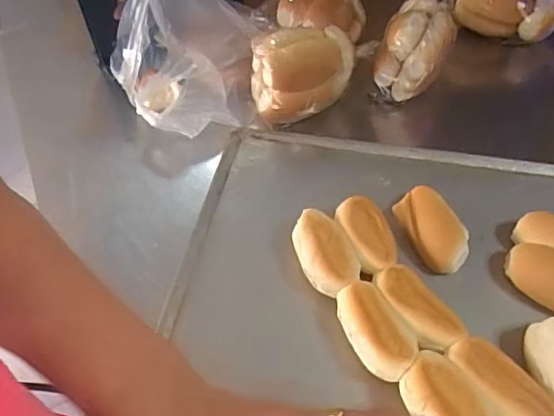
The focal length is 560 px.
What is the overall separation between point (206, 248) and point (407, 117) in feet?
0.966

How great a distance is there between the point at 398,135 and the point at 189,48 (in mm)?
266

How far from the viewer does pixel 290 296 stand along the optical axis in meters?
0.505

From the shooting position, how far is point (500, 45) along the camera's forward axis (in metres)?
0.739

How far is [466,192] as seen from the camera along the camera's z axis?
0.558 m

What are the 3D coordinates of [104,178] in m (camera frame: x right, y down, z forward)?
(-0.190, -0.033, 0.614)

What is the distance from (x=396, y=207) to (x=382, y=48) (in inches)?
8.27

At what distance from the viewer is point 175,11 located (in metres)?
0.643

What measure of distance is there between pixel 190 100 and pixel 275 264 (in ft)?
0.695

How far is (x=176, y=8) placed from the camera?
63.8 centimetres

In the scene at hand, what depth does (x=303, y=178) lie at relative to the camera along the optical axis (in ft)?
1.904

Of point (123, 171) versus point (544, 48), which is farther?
point (544, 48)

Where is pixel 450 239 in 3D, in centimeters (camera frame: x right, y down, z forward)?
(15.2, 2.8, 49.1)

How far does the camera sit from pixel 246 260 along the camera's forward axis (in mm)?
523

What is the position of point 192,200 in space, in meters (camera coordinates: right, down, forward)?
(-0.086, -0.007, 0.570)

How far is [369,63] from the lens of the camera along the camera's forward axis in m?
0.681

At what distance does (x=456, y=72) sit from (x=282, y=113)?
0.987ft

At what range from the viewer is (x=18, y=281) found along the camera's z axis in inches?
10.88

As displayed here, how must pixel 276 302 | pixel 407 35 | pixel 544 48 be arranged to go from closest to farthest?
pixel 276 302, pixel 407 35, pixel 544 48

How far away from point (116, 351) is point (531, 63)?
2.252 ft

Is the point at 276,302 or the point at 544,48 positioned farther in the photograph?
the point at 544,48

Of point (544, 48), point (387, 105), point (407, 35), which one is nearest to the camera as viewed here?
point (407, 35)

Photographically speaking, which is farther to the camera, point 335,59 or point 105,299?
point 335,59
